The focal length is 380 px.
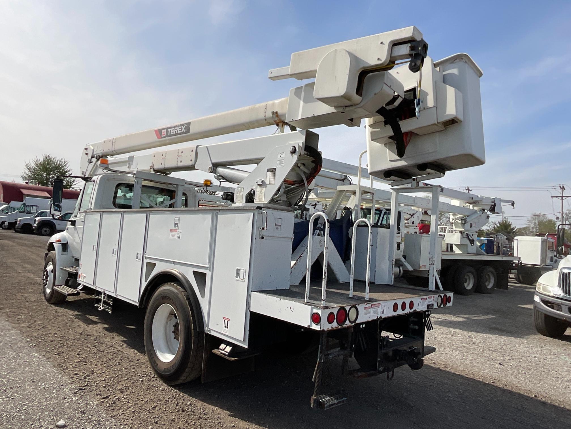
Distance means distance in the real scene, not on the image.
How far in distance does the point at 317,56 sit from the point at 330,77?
362 millimetres

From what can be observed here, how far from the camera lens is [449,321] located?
8328 mm

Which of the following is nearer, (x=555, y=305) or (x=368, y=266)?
(x=368, y=266)

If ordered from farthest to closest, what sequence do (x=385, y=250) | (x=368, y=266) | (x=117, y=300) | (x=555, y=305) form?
(x=555, y=305) > (x=117, y=300) > (x=385, y=250) > (x=368, y=266)

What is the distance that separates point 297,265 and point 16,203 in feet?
118

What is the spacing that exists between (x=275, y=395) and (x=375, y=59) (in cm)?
343

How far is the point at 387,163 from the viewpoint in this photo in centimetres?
445

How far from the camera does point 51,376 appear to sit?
4.06 meters

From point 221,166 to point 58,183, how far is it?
3726 millimetres

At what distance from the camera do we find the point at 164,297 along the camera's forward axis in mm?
4129

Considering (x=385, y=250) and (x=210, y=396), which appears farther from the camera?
(x=385, y=250)

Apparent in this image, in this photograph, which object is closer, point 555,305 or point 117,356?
point 117,356

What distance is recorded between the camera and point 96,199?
6.37 meters

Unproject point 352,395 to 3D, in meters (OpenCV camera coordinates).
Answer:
(0.72, 1.95, 4.11)

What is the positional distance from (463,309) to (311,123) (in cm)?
801

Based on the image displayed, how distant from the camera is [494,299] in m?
12.1

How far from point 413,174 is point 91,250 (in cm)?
491

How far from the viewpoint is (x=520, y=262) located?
16.3 meters

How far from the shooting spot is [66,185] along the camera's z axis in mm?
41812

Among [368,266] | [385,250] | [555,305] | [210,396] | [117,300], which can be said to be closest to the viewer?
[368,266]

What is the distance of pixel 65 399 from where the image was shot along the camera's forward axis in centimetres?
358

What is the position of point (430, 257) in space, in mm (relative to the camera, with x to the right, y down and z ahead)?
(1614, 475, 4234)

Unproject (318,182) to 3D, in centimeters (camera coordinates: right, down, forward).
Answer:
(96, -95, 1116)
